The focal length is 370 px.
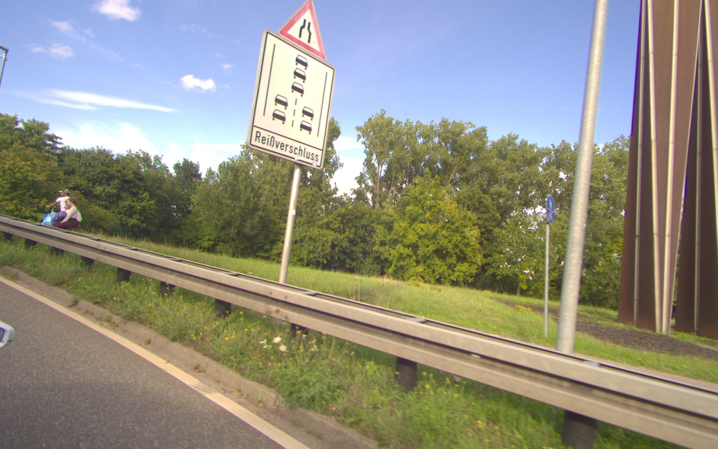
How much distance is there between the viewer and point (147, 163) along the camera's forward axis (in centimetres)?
4856

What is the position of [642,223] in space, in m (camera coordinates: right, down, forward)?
(9.49, -0.37, 12.42)

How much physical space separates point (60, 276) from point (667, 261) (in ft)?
51.3

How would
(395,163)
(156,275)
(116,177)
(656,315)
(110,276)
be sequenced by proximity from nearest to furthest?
(156,275) → (110,276) → (656,315) → (116,177) → (395,163)

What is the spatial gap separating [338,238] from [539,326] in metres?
38.3

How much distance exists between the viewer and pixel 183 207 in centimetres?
5377

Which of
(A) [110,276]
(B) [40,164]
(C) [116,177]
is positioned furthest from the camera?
(C) [116,177]

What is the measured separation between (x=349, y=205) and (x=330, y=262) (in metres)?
7.91

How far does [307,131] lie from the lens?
5534mm

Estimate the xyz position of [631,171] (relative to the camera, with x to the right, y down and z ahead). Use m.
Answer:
(9.66, -2.15, 13.17)

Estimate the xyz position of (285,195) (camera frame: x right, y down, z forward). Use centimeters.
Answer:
(-1281, -636, 6292)

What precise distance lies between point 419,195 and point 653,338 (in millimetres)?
36057

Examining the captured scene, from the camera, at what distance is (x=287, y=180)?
58706 millimetres

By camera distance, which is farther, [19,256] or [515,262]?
[515,262]

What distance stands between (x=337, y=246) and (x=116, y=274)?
40.0 meters

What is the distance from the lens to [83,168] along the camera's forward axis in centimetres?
3762

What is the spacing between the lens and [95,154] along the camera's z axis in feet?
127

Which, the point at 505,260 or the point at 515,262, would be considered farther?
the point at 515,262

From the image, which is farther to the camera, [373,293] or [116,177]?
[116,177]

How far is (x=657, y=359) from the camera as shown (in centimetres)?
673

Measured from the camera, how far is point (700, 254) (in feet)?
41.1

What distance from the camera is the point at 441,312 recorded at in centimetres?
861

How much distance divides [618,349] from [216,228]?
4840 cm
